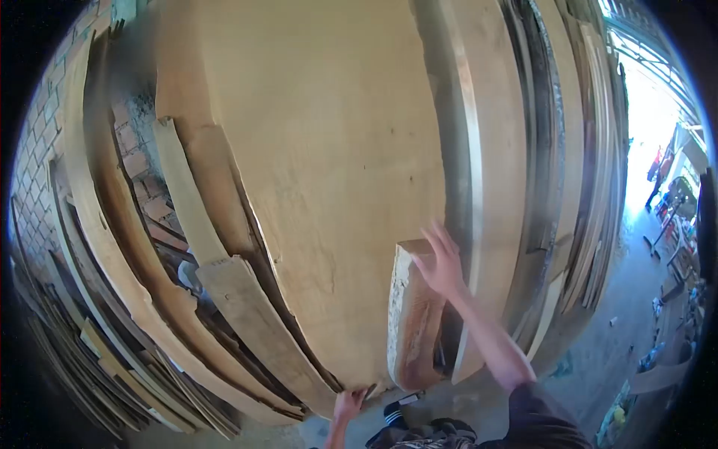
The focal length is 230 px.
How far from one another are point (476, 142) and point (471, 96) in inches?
4.76

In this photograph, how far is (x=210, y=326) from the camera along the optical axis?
0.66 metres

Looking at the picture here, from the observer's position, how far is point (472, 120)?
19.33 inches

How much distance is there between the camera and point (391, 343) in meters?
0.78

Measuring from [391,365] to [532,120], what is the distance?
112.5cm

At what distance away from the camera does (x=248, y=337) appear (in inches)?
24.75

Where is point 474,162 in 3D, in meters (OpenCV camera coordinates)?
(0.294, -0.176, 0.550)

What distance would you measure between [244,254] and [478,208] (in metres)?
0.68

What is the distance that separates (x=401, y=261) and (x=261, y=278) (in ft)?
1.37

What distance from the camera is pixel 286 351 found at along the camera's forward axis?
709 millimetres

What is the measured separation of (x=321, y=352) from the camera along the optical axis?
0.75 metres

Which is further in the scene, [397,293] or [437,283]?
[397,293]

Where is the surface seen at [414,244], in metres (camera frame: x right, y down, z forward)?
(0.134, 0.044, 0.610)

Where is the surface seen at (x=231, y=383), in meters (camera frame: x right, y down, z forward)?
(-0.603, 0.706, 0.742)

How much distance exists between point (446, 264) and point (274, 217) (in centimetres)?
37.4

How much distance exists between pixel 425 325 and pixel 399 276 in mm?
275

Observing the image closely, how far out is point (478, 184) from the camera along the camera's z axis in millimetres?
568

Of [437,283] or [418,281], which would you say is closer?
[437,283]

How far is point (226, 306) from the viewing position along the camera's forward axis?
566 mm

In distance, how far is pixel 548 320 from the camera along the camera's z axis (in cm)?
94.7
